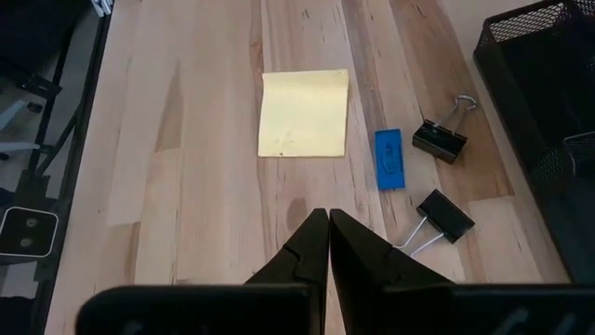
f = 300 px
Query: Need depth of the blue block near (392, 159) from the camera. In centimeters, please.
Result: 22.7
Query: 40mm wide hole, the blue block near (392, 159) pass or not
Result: Yep.
